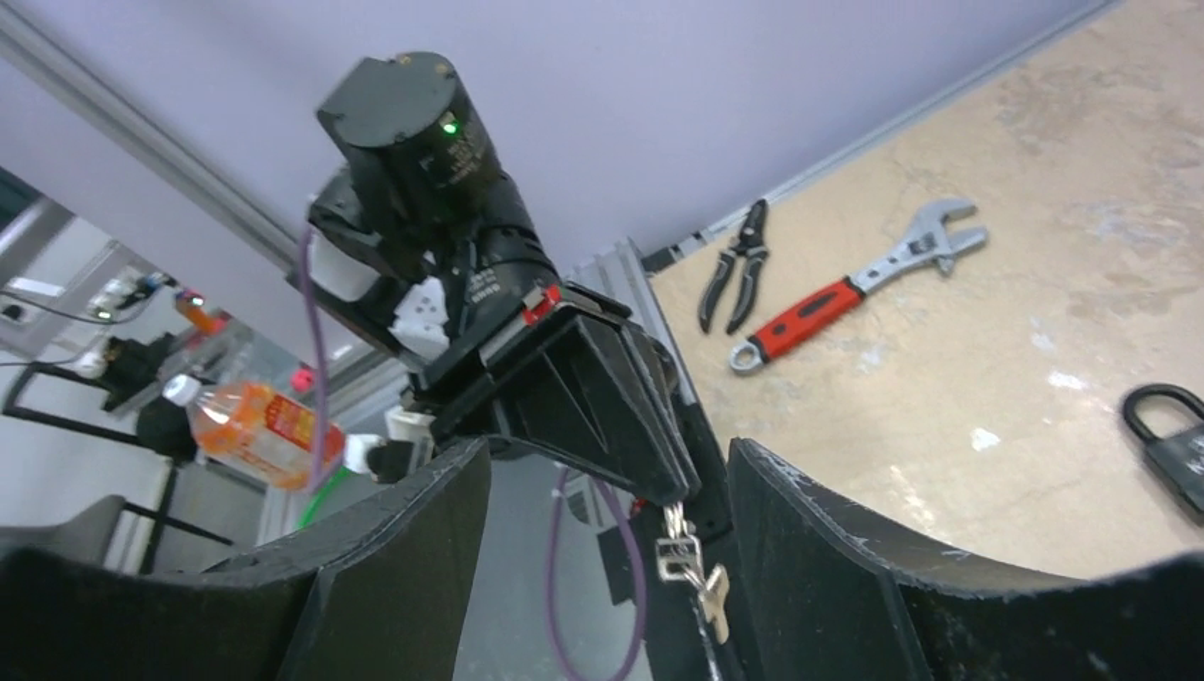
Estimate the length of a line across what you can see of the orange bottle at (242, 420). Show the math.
True span ≈ 9.6 cm
Edge pixels: (223, 461), (260, 383)
Apparent span = √((260 - 223)² + (461 - 383)²) = 86 px
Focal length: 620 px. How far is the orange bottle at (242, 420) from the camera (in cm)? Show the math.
Distance from the camera = focal length × true span / apparent span = 620 × 9.6 / 86 = 69.2 cm
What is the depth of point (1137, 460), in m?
0.39
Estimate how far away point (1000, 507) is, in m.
0.41
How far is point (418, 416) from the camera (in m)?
0.30
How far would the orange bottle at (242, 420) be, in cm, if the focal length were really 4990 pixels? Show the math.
Distance from the camera = focal length × true span / apparent span = 4990 × 9.6 / 86 = 557.0 cm
